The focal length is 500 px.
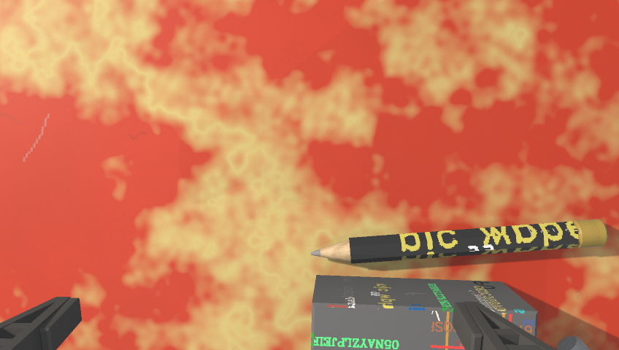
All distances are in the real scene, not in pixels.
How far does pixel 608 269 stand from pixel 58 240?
18.4cm

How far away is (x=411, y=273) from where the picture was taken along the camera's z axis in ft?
0.543

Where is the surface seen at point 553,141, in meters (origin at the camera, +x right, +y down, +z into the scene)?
(0.079, -0.011, 0.160)

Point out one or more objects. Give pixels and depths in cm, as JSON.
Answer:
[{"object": "box", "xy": [404, 311], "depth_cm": 13.5}, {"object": "pencil", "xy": [468, 242], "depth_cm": 15.6}]

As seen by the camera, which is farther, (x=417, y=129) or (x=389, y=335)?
(x=417, y=129)

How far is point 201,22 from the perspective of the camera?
0.164 meters

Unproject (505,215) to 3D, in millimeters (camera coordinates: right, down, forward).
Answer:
(64, 13, 163)

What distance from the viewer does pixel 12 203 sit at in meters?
0.172

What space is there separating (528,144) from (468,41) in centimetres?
3.9

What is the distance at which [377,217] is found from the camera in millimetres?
165

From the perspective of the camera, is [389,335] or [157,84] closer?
[389,335]

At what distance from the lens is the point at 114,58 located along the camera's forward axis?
0.167m

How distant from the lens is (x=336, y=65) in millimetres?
163

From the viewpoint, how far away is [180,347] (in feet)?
0.562

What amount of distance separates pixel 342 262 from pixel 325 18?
0.265ft

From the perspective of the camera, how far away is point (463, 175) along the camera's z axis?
0.163m

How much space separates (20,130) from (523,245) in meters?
0.171
